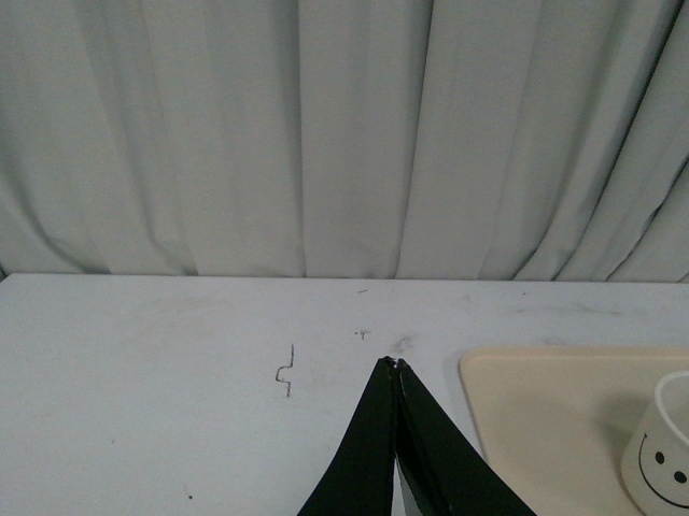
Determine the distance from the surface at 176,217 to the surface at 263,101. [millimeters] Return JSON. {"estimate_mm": 186}
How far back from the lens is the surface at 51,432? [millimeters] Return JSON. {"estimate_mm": 367}
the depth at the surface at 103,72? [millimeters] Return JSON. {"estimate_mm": 411}
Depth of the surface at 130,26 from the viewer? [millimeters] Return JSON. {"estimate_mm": 397}
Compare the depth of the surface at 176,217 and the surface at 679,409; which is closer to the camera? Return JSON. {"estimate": "surface at 679,409"}
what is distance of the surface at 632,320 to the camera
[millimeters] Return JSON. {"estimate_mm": 513}
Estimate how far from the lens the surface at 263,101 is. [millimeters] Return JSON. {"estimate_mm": 426}
